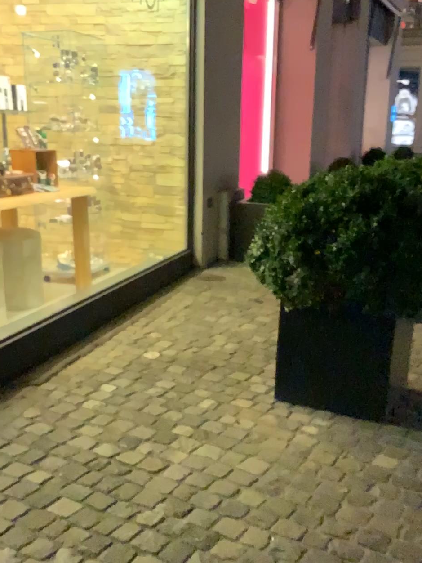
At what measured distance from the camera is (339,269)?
275 cm

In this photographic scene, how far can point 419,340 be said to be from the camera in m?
4.14

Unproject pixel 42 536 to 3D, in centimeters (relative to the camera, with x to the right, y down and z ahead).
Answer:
(-50, 75, 208)

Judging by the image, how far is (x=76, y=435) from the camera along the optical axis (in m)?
2.77

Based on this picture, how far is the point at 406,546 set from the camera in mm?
2123

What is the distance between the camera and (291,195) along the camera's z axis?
3.09 metres

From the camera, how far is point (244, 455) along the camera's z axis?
265 centimetres

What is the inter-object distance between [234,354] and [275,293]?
33.7 inches

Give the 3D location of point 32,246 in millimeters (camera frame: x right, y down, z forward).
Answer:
(-1158, -227, 4682)

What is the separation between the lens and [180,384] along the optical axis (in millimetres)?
3336

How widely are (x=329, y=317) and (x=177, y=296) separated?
82.3 inches

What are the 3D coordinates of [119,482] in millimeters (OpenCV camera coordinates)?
(-311, 686, 2420)

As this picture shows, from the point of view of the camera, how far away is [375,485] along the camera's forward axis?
97.4 inches

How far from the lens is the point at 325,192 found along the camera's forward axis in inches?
117

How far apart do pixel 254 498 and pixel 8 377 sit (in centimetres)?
149

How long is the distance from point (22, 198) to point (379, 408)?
2.51 meters
